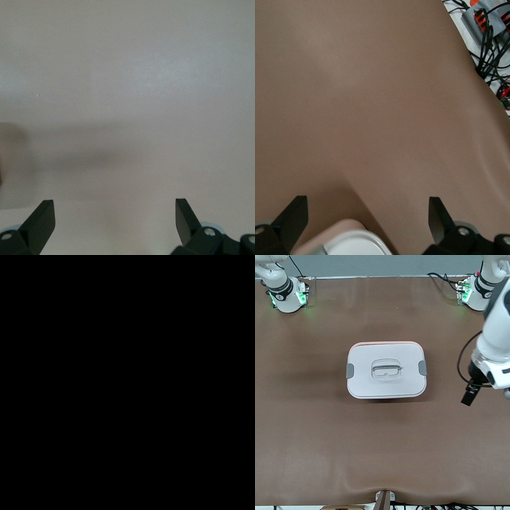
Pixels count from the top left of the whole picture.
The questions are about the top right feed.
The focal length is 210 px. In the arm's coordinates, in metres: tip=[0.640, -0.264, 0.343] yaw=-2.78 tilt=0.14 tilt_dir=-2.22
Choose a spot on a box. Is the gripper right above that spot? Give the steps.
Box: pixel (350, 242)
Spot straight below the gripper: (360, 153)
Offset right in the image ~ -0.023 m
Offset up in the image ~ -0.137 m
Image right, in the arm's axes = (cos(yaw), sin(yaw)) = (cos(-2.78), sin(-2.78)) = (-0.935, -0.354)
Image up, in the arm's axes = (-sin(yaw), cos(yaw)) = (0.354, -0.935)
Move = offset right * image right + offset up * image up = -0.023 * (-0.935, -0.354) + (-0.137) * (0.354, -0.935) = (-0.027, 0.136) m
Goal = tip + move = (0.640, -0.264) + (-0.027, 0.136) = (0.613, -0.128) m
Distance to move = sqrt((-0.027)**2 + 0.136**2) = 0.139 m
Lined up (within 0.02 m)? 0.139 >= 0.02, so no
